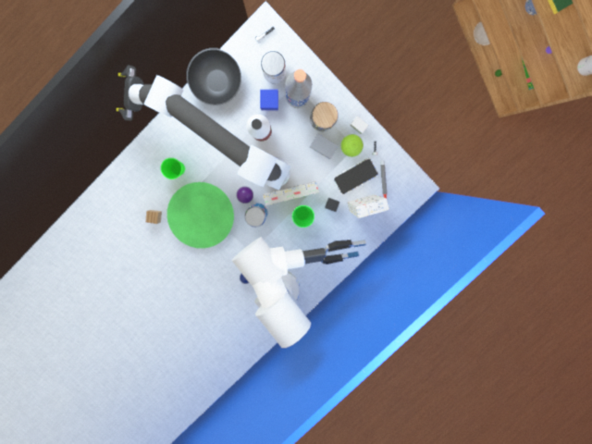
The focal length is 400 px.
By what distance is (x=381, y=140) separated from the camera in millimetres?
1324

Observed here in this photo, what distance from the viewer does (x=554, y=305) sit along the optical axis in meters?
2.392

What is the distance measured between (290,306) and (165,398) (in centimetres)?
73.0

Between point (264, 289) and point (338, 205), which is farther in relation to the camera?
point (338, 205)

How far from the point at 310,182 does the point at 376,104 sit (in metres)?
1.119

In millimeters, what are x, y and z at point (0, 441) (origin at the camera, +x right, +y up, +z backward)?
(-1072, -797, -1443)

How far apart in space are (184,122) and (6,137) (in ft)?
1.580

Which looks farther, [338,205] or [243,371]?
[243,371]

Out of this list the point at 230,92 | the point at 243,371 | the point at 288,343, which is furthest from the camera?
the point at 243,371

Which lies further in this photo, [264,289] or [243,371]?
[243,371]

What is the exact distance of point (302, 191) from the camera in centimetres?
129.8

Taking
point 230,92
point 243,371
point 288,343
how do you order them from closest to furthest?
point 288,343 < point 230,92 < point 243,371

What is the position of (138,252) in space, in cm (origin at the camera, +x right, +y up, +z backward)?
(-53.9, -10.6, -136.0)

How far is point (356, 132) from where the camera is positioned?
1.319m

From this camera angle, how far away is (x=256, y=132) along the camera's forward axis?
113.9 cm

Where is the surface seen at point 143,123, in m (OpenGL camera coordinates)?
(-0.662, 0.428, -1.730)

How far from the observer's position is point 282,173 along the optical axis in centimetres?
119.4

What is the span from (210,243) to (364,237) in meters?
0.526

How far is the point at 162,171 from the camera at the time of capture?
4.103 feet

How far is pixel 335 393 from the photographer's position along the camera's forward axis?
914 mm

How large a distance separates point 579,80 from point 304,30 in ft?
4.321

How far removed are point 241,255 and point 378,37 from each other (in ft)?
5.523

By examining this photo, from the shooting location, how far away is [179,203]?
1.329 m
